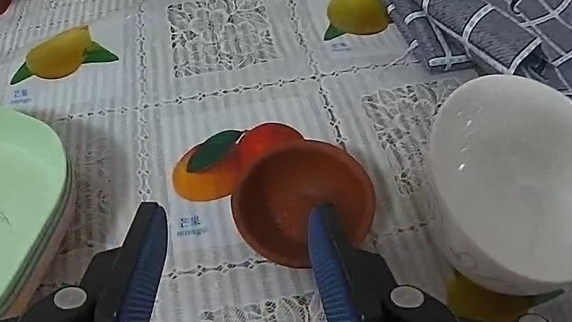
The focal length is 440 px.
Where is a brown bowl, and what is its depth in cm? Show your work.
Position in the image: (287, 179)
Endpoints: (239, 232), (367, 174)
Span in pixels = sqrt((367 - 239)^2 + (232 - 174)^2) = 141 px
Real span ≈ 7.2 cm
Distance = focal length * real span / span in pixels = 440 * 7.2 / 141 = 22.5 cm
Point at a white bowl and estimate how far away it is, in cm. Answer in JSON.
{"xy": [522, 179], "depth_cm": 22.4}
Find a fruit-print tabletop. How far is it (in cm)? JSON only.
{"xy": [230, 51], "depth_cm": 32.5}
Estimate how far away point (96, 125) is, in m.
0.287
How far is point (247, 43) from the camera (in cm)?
32.8
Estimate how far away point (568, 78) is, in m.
0.260
